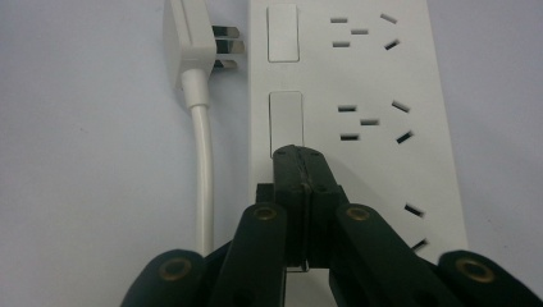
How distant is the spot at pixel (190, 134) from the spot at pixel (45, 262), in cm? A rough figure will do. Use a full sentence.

The 3D distance between the spot at pixel (45, 262) and the spot at pixel (190, 134) comes to 9 centimeters.

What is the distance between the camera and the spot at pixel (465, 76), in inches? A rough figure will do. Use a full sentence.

In this image, the depth of the spot at pixel (465, 76) is roughly 6 inches.

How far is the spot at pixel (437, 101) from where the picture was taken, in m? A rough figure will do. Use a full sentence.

The spot at pixel (437, 101) has a depth from the camera of 0.12 meters.

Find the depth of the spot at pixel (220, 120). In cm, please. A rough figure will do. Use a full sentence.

The spot at pixel (220, 120) appears at a camera distance of 15 centimeters.

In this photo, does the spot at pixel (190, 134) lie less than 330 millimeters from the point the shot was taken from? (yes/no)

yes

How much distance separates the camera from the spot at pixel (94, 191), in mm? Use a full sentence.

Seen from the camera, the spot at pixel (94, 191) lies at a depth of 139 millimeters.

